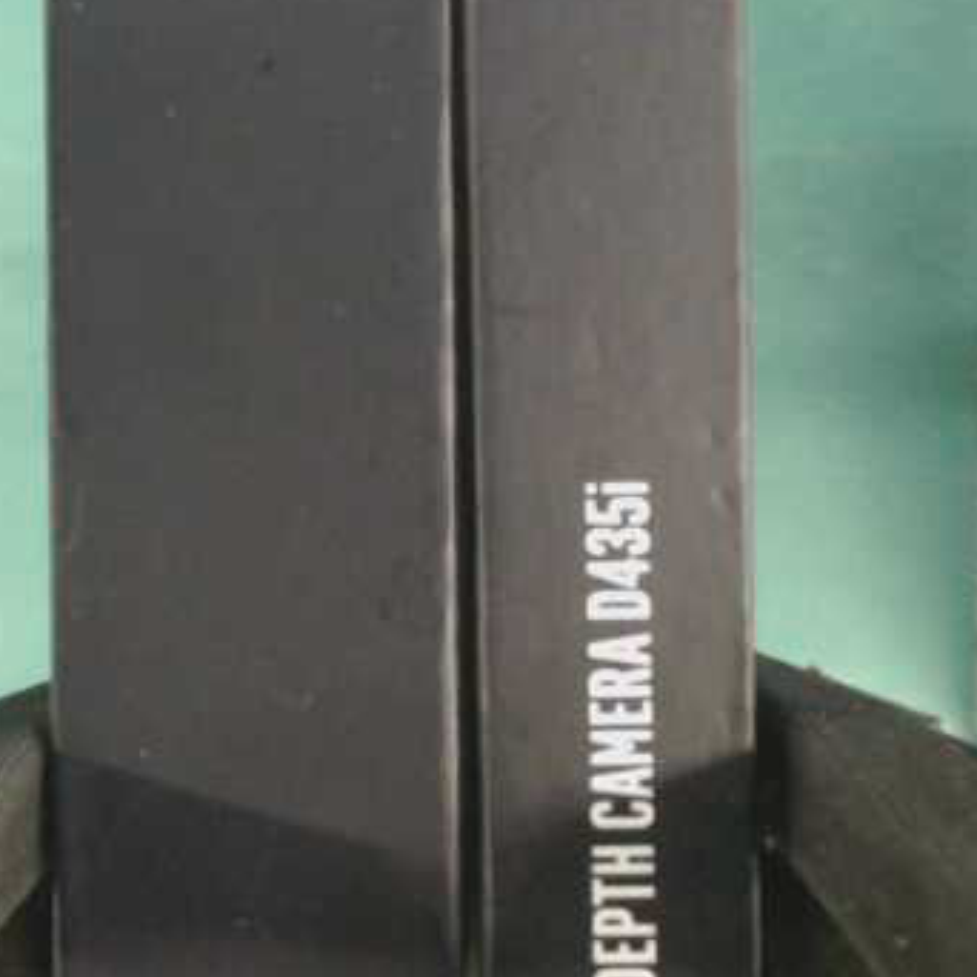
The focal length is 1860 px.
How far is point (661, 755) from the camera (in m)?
0.127
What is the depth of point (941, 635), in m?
0.287
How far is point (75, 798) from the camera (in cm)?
13.2
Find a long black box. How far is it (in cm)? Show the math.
Location: (275, 647)
Endpoints: (59, 593), (456, 588)
Size in pixels = √((456 - 59)² + (593 - 588)²) = 397 px
True size ≈ 2.7 cm
Depth = focal length · true size / size in pixels = 1860 · 2.7 / 397 = 12.6 cm
